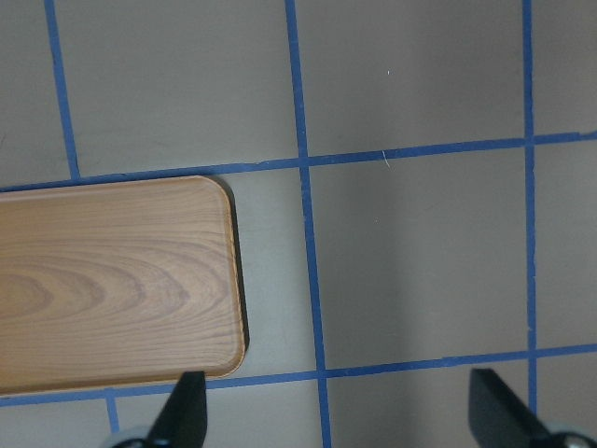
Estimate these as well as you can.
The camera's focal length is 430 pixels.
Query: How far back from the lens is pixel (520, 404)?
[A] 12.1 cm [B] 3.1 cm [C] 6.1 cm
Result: A
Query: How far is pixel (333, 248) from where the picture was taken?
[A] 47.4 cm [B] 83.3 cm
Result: A
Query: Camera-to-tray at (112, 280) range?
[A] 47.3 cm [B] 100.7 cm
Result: A
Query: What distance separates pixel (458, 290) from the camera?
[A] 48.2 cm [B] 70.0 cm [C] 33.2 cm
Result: A
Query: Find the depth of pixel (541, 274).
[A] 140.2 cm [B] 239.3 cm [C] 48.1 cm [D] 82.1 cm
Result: C
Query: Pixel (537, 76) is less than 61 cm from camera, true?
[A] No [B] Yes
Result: B
